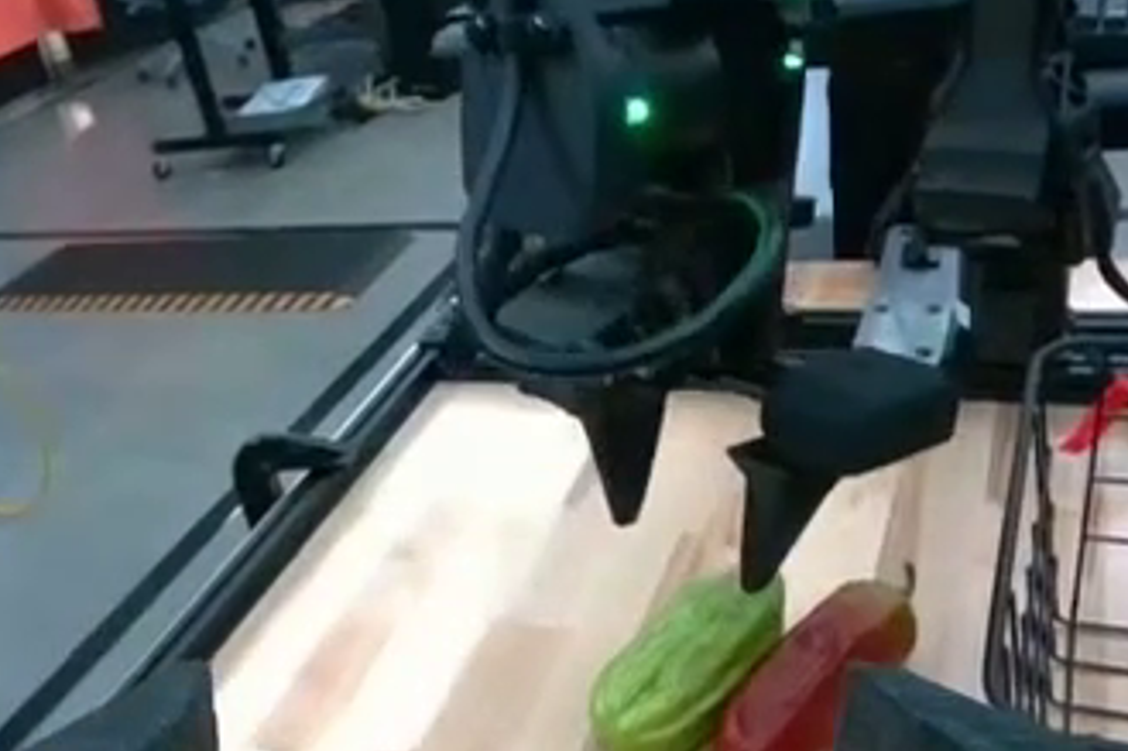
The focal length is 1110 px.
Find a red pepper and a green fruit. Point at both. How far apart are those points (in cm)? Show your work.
Red pepper: at (858, 625), depth ≈ 46.3 cm
Green fruit: at (670, 680), depth ≈ 44.9 cm
Offset across the image ≈ 8.5 cm
Depth offset = 46.3 - 44.9 = 1.4 cm
Straight-line distance = √(offset across the image² + depth offset²) = √(8.5² + 1.4²) = 8.6 cm
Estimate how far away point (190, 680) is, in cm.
10.1
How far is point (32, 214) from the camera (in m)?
4.43
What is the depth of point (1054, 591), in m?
0.47
